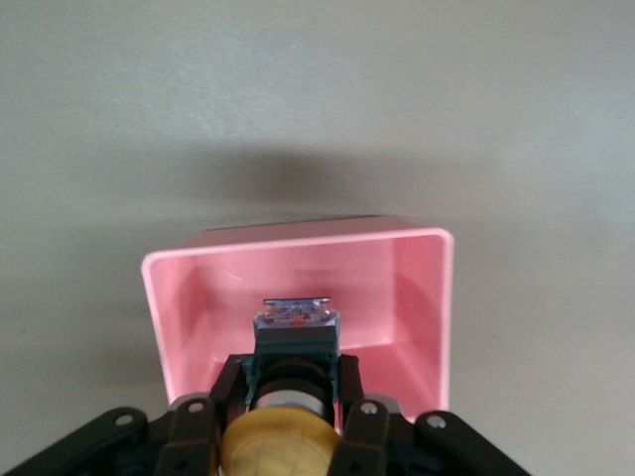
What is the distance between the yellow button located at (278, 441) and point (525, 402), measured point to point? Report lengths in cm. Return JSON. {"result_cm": 27.1}
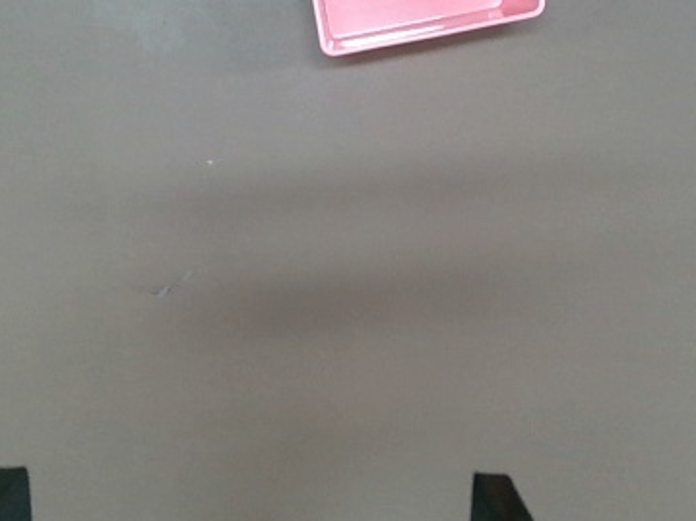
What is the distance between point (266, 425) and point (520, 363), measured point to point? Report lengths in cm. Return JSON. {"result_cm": 21.1}
